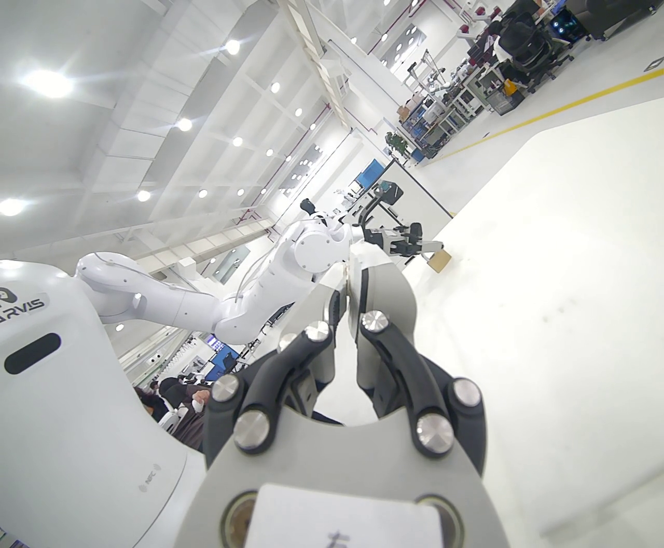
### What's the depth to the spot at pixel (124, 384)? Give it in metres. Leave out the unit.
0.369

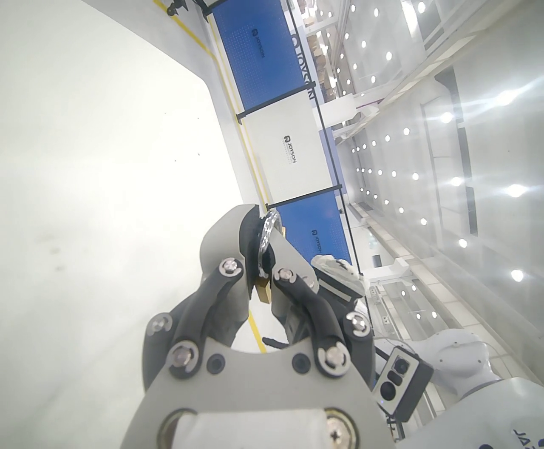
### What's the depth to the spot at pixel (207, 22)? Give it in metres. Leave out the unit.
2.655

